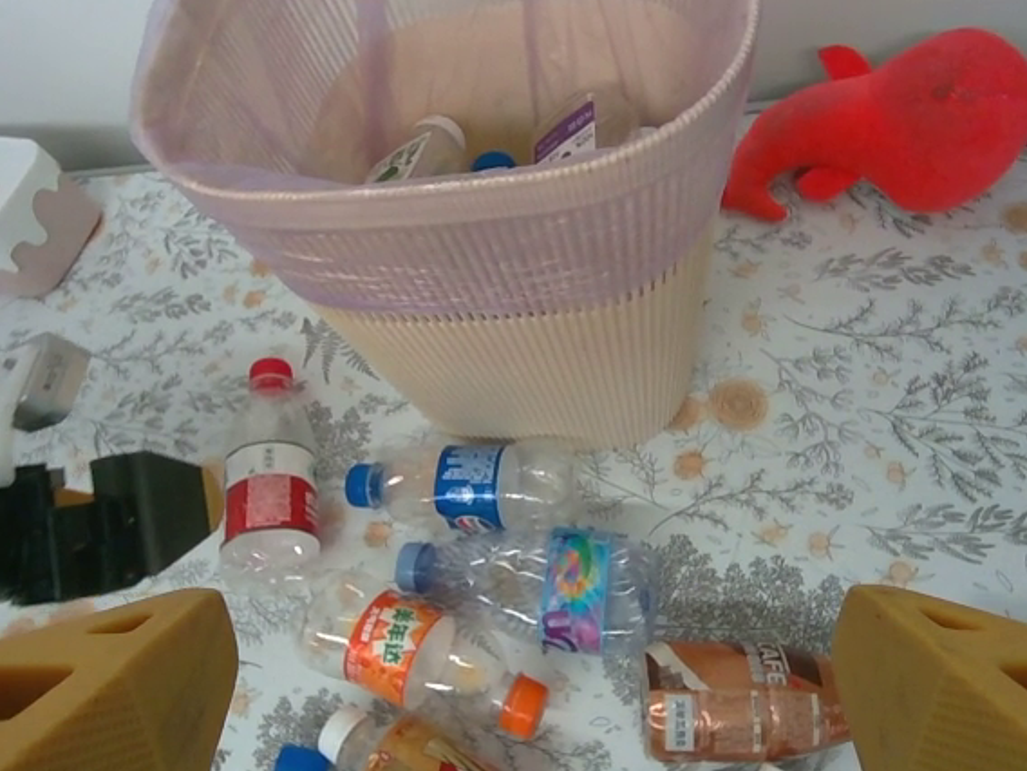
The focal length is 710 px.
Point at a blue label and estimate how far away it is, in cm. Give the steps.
Pixel: (469, 469)
Edge pixels: (467, 533), (469, 447)
Size in the image = √((469 − 467)² + (533 − 447)²) = 86 px
True size ≈ 5.6 cm
Distance = focal length × true size / size in the image = 710 × 5.6 / 86 = 46.2 cm
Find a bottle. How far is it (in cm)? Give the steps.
Pixel: (376, 637)
Edge pixels: (309, 608), (542, 711)
Size in the image = √((542 − 309)² + (711 − 608)²) = 255 px
True size ≈ 15.6 cm
Distance = focal length × true size / size in the image = 710 × 15.6 / 255 = 43.4 cm
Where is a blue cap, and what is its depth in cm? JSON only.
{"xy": [301, 764], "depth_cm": 40.7}
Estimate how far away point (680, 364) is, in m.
0.42
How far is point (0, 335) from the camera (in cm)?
66.5
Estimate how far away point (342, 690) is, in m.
0.46
